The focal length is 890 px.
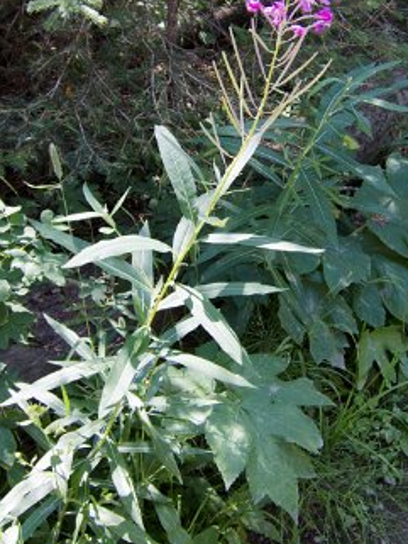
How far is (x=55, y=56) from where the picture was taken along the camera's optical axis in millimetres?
3046

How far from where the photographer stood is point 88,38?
3.07 meters

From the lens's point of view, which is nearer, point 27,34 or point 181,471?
point 181,471

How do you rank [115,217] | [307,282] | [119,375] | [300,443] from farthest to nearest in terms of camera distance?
[115,217] → [307,282] → [300,443] → [119,375]

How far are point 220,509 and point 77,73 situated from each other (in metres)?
1.61

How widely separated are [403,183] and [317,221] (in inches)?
22.8

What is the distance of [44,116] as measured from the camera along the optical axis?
118 inches

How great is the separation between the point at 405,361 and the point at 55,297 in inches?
46.7

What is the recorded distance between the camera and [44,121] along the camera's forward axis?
298cm

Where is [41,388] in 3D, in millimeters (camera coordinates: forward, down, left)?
(2009, 253, 355)

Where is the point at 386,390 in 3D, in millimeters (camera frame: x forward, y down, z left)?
(2863, 375, -582)

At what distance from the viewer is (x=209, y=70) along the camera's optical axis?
3334 mm

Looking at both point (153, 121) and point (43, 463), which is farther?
point (153, 121)

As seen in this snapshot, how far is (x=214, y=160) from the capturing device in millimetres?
2610

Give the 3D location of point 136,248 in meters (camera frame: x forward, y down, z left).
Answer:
(1.92, -0.05, 0.14)

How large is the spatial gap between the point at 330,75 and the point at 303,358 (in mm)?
1057

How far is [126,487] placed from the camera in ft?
6.57

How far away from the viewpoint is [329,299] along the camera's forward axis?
9.03ft

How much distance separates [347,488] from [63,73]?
165 cm

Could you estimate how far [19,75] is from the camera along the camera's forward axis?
11.4 ft

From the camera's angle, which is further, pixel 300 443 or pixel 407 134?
pixel 407 134

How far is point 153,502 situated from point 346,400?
0.85 meters

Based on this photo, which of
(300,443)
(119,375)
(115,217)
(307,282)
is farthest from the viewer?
(115,217)
